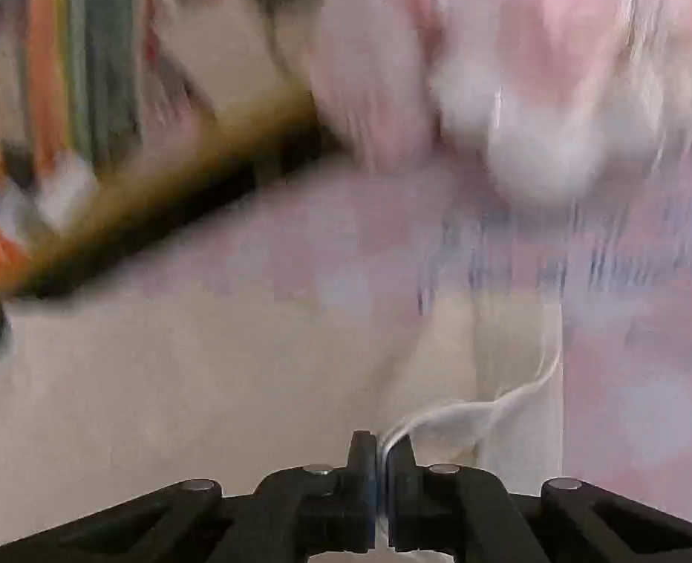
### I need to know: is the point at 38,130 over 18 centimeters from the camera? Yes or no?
yes

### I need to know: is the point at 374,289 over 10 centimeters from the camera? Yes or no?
yes

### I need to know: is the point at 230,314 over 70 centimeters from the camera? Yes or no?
no

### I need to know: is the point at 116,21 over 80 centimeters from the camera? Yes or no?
no

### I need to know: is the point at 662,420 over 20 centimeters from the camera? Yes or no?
no

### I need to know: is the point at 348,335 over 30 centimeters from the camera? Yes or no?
no

